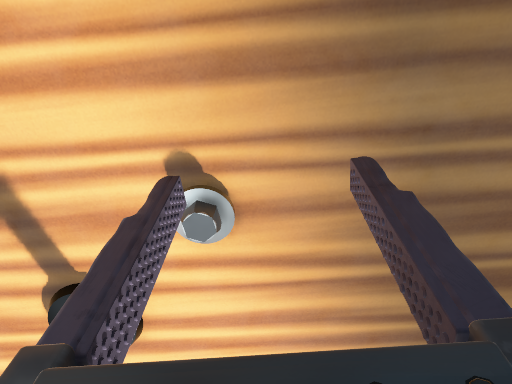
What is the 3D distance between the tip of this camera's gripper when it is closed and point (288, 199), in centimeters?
19.5

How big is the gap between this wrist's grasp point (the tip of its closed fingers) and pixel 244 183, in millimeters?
186

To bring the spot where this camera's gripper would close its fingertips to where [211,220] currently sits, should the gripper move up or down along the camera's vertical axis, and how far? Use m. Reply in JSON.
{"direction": "down", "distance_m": 0.033}

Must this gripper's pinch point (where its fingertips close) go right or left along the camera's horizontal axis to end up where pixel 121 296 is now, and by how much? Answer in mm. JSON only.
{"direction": "left", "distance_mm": 42}

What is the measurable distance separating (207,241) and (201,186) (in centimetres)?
6.5

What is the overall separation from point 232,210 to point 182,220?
52 millimetres

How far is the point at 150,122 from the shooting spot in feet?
1.068

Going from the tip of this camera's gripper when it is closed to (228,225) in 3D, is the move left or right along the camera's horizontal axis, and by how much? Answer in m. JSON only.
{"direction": "left", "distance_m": 0.034}

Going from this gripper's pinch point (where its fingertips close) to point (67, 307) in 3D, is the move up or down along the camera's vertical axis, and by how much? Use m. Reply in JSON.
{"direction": "down", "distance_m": 0.036}

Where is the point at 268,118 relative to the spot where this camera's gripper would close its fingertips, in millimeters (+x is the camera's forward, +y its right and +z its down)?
(154, 7, -64)

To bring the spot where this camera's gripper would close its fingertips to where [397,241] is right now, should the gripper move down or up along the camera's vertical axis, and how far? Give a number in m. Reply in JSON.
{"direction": "down", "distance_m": 0.020}

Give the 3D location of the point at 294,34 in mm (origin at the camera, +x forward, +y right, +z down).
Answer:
(289, 32, -132)

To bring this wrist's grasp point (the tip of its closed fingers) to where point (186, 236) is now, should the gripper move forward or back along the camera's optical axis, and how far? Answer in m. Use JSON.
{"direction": "forward", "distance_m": 0.206}

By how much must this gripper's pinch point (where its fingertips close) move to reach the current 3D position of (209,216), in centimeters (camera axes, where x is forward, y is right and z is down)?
(17.1, -5.0, 2.9)

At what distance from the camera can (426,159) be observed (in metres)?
0.338

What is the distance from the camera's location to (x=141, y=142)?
1.099ft

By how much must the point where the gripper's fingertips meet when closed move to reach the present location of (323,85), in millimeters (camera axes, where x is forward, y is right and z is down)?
(140, 56, -90)

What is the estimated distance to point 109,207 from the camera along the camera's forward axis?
369 mm

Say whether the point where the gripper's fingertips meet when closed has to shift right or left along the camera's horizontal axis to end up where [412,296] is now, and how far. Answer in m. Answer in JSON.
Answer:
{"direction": "right", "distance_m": 0.038}

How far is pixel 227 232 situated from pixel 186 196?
0.059 m
